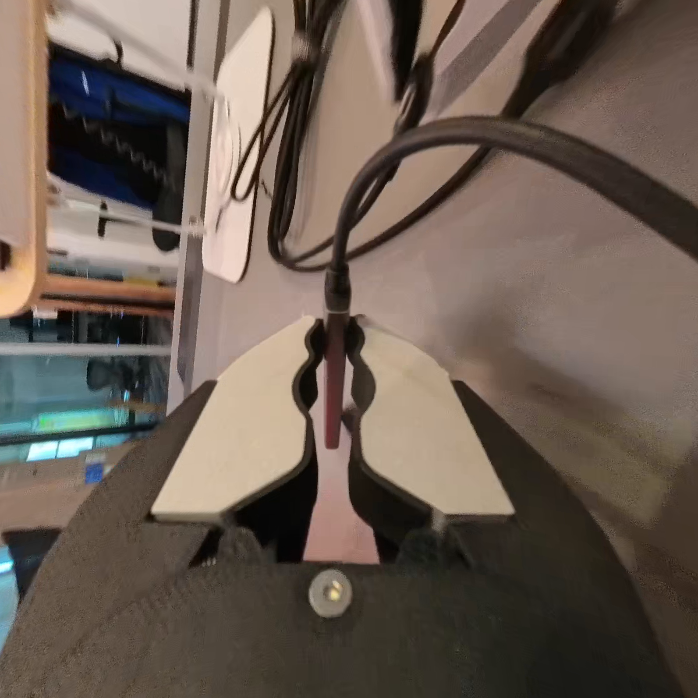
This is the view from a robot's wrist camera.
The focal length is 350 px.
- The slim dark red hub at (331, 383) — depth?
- 13.0 centimetres
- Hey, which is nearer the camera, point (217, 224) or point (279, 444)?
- point (279, 444)
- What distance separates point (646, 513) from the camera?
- 9.0 centimetres
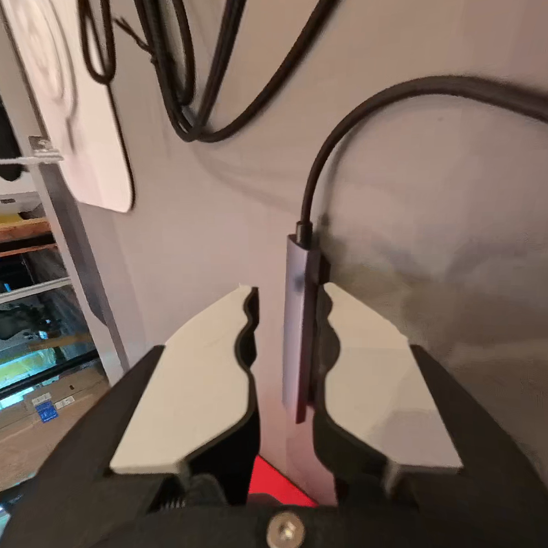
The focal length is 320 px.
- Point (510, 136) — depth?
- 8.4 centimetres
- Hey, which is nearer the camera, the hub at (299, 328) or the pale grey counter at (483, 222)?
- the pale grey counter
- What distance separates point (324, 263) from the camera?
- 14.1 centimetres
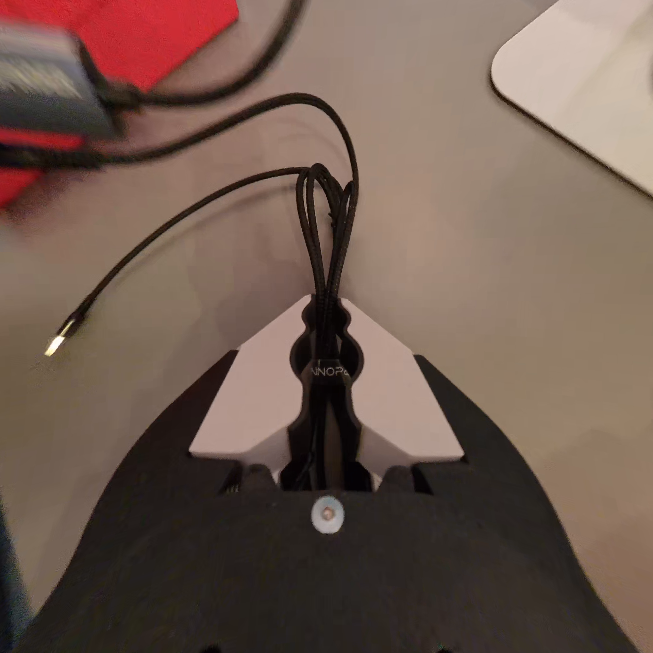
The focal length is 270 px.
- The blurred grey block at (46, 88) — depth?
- 6.7 centimetres
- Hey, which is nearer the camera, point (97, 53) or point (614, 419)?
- point (614, 419)
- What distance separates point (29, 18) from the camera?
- 16.2 centimetres
